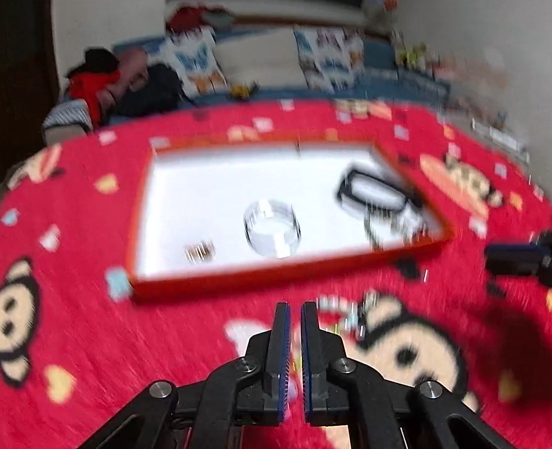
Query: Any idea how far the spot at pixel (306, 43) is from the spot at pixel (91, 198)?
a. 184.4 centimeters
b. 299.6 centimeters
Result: a
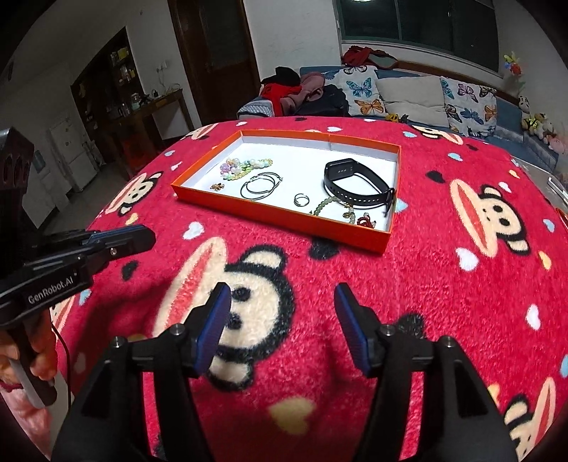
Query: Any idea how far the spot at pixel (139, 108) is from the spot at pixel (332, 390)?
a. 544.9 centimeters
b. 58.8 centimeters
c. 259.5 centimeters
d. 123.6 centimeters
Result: c
